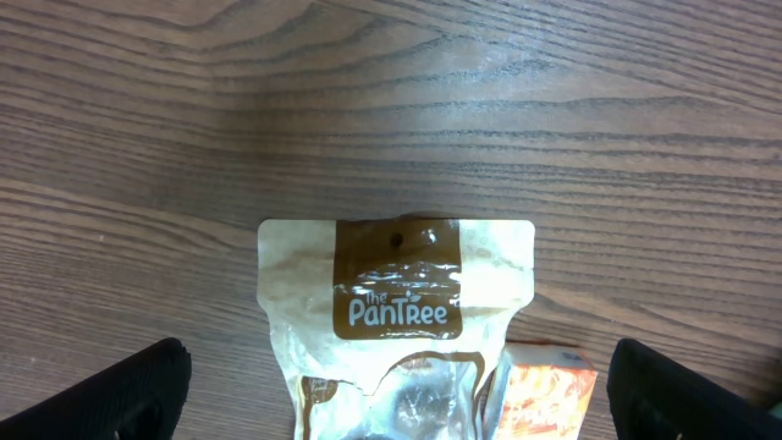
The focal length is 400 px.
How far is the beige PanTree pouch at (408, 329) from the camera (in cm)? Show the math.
Physical size ≈ 13.4 cm
Edges: (271, 329), (506, 329)
Apparent size = 506 - 271 = 235 px
Depth = focal length × physical size / apparent size = 400 × 13.4 / 235 = 22.8 cm
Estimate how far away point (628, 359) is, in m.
0.083
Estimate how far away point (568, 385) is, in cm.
22.9
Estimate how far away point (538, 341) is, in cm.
24.8
